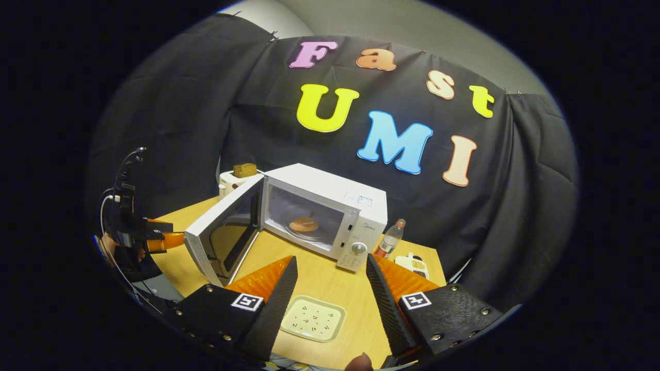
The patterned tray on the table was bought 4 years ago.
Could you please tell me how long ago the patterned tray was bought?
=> 4 years ago.
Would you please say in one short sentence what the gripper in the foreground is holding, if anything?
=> The gripper in the foreground is not holding anything.
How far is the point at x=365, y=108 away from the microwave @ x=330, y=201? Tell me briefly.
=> The distance of the point at x=365, y=108 from the microwave @ x=330, y=201 is about 0.631 m.
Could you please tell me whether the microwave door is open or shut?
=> It is open.
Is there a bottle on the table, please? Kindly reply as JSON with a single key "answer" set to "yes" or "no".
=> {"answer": "yes"}
